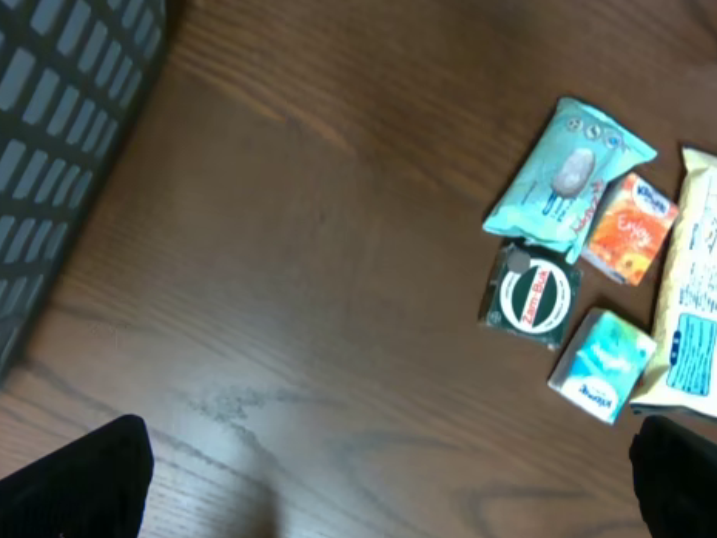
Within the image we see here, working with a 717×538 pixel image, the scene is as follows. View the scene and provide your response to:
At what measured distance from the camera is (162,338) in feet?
1.246

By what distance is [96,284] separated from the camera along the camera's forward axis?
377mm

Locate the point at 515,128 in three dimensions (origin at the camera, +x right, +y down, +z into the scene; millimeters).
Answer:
(127, -114, 398)

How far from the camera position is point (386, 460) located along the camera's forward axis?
0.390 m

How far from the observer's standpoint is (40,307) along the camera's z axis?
37.4cm

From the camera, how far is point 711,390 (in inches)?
14.31

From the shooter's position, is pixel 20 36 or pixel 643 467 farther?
pixel 20 36

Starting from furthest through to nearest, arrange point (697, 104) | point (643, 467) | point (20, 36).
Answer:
point (697, 104) > point (20, 36) > point (643, 467)

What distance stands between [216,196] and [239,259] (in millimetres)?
50

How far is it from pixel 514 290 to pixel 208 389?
241mm

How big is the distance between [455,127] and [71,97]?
10.27 inches

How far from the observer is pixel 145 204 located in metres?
0.379

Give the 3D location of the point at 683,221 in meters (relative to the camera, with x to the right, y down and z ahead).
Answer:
(0.258, -0.038, 0.380)

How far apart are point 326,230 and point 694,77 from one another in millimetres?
341

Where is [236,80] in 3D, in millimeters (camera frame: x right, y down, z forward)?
(-92, -142, 383)

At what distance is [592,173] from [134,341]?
1.184 feet

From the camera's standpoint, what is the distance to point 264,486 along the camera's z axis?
0.384m

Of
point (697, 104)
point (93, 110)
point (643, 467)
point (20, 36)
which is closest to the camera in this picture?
point (643, 467)

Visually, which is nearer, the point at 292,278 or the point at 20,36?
the point at 20,36

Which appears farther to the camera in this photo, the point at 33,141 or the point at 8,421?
the point at 8,421

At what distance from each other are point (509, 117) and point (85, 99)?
0.296m

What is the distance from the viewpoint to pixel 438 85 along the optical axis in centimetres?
39.4

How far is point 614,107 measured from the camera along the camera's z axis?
1.324 ft
